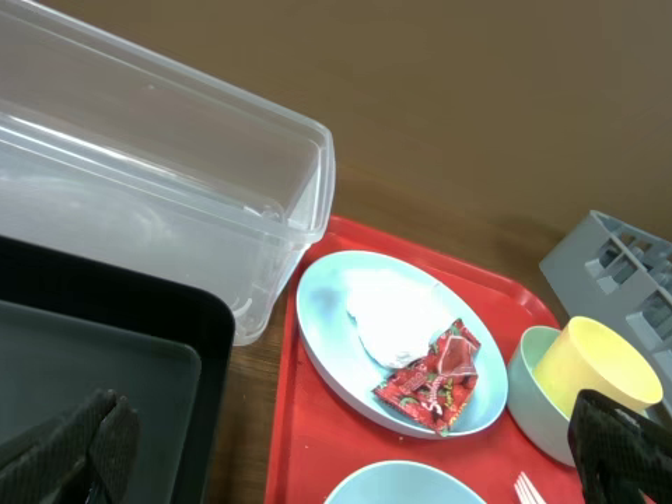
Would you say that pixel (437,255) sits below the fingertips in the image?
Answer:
No.
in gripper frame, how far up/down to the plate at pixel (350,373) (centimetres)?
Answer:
The up/down move of the end effector in its own frame that lines it up with the plate at pixel (350,373) is 15.0 centimetres down.
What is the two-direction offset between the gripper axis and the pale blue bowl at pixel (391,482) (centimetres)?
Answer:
It's 2.0 centimetres to the right and 13.6 centimetres down.
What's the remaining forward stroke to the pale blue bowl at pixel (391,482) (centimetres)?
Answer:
The pale blue bowl at pixel (391,482): 8.6 centimetres.
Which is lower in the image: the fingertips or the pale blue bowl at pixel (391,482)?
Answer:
The pale blue bowl at pixel (391,482) is lower in the image.
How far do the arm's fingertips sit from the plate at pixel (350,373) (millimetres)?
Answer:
238 millimetres from the fingertips.
